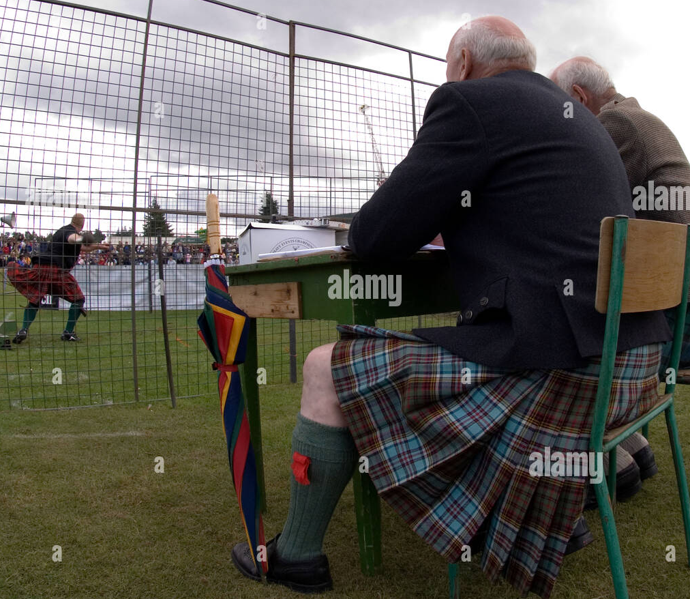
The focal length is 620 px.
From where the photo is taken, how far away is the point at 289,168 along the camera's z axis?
517 centimetres

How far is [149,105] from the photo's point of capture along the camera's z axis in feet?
14.1

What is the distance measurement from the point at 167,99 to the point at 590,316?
3692 millimetres

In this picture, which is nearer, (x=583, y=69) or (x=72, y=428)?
(x=583, y=69)

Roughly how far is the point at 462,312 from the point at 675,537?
1.25 metres

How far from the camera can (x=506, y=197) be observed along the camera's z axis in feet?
5.18

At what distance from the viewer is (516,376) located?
1533 millimetres

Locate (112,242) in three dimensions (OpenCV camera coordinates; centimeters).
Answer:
(-178, -43, 487)

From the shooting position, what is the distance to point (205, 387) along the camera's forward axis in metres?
5.16

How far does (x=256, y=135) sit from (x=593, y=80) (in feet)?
9.66

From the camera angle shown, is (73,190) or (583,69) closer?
(583,69)

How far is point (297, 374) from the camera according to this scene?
221 inches

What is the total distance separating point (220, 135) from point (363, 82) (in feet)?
5.05

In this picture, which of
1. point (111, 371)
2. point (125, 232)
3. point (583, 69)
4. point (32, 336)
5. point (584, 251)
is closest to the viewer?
point (584, 251)

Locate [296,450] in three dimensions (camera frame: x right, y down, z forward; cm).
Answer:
(-14, 43, 178)

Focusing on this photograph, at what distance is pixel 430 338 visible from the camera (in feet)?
5.31

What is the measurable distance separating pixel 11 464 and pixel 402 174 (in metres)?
2.60

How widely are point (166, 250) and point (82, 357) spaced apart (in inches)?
83.7

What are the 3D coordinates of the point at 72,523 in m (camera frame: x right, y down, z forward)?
(-1.04, 0.86, 2.39)

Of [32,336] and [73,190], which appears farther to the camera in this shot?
[32,336]

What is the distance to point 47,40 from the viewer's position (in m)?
4.01

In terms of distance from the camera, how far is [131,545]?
7.19 ft

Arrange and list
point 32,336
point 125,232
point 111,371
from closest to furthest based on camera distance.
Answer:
point 125,232
point 111,371
point 32,336
